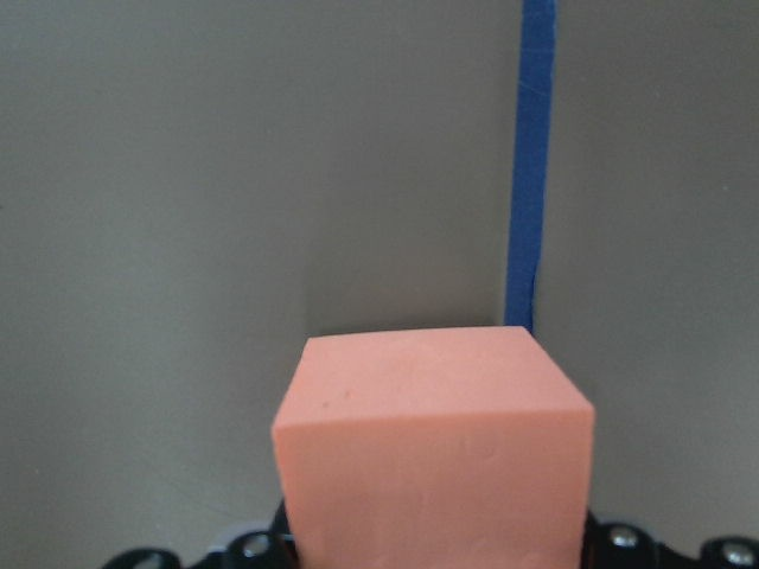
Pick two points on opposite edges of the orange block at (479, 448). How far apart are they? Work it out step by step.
Actual size ≈ 6.2 cm
Edge pixels: (275, 448), (591, 448)
Size in pixels = 591 - 275 = 316 px
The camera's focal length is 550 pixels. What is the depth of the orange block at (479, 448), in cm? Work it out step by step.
Distance from the camera = focal length * actual size / size in pixels = 550 * 6.2 / 316 = 10.8 cm
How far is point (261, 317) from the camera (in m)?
0.167
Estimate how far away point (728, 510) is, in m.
0.176
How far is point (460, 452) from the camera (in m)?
0.107
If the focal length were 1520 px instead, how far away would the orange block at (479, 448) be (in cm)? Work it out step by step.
Distance from the camera = focal length * actual size / size in pixels = 1520 * 6.2 / 316 = 29.8 cm
